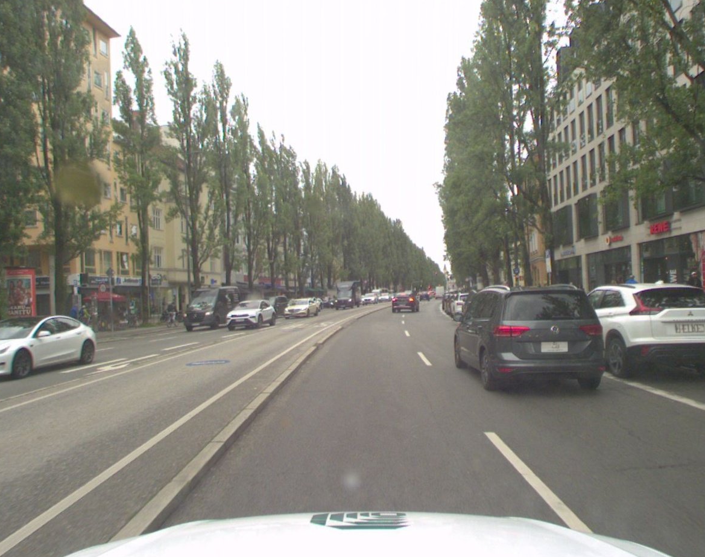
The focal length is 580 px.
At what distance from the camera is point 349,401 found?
8431 mm

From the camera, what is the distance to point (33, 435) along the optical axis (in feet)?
20.8

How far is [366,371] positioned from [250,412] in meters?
4.68

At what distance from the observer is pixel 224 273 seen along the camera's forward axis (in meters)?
73.4

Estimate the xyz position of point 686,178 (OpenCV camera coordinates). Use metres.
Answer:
(9.69, -2.84, 17.07)

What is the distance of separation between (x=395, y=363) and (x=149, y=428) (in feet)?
23.5

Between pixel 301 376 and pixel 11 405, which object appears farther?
pixel 301 376

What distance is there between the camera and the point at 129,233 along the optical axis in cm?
5257

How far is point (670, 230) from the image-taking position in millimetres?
32957

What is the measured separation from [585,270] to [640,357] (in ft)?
131

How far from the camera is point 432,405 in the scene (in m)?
7.95

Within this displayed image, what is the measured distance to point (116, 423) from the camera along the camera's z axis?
22.3 feet

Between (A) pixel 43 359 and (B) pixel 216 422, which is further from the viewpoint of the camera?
(A) pixel 43 359

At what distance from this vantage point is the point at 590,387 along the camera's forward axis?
8.94 meters

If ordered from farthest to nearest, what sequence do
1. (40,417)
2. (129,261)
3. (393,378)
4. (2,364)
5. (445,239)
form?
(445,239), (129,261), (2,364), (393,378), (40,417)

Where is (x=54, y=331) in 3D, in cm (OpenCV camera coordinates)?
(-757, 133, 1477)

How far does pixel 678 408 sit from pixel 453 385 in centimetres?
329

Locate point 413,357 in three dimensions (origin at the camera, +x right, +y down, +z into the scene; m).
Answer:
(1.43, 1.87, 13.90)

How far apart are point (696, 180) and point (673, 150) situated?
1369 millimetres

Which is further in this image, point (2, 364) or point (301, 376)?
point (2, 364)

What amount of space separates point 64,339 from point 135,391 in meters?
7.21

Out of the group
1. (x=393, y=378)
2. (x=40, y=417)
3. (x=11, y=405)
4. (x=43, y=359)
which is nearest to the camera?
(x=40, y=417)

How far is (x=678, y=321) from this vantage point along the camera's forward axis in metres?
9.64
